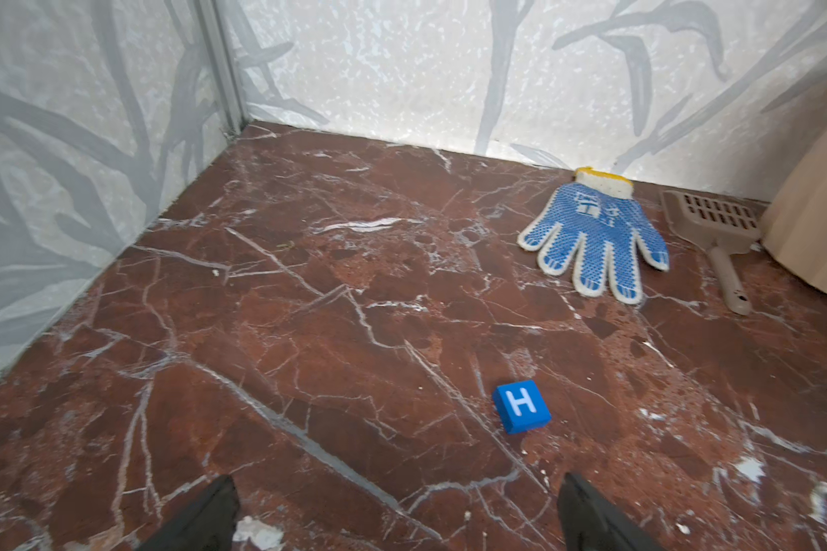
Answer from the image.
> Would swinging the camera left bring the blue dotted glove closer to the middle of the image?
no
> With focus locked on the blue dotted glove, does the blue cube at pixel x=518, y=400 sit behind the focus or in front of the focus?
in front of the focus
> Ignoring the half of the frame that the blue dotted glove is in, which half remains to look at, left or right?
left
> Is nudging the blue cube at pixel x=518, y=400 to the right in the camera frame the way to close the gap between it and the gripper?
no
